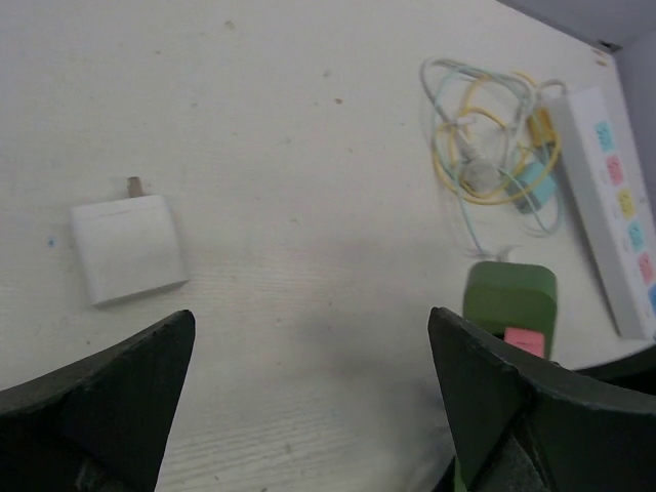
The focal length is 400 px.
Going left to right through the image, is the yellow plug located at 540,127 the first of the yellow plug located at 540,127 and the white adapter located at 126,240 you would count?
no
Scanning the image column by column from right to left, which do you reach first, the yellow plug located at 540,127 or the white adapter located at 126,240?
the yellow plug
With only the camera's flash lighting them and equally reflective surfaces, which should I tell someone will look brighter, the yellow plug located at 540,127 or the white adapter located at 126,240?
the white adapter
If the photo is cropped starting at the upper edge, would the white adapter located at 126,240 be removed before the yellow plug located at 540,127?
no
If they were exactly equal in size, which would fill more of the frame: the white adapter located at 126,240 or the yellow plug located at 540,127?
the white adapter
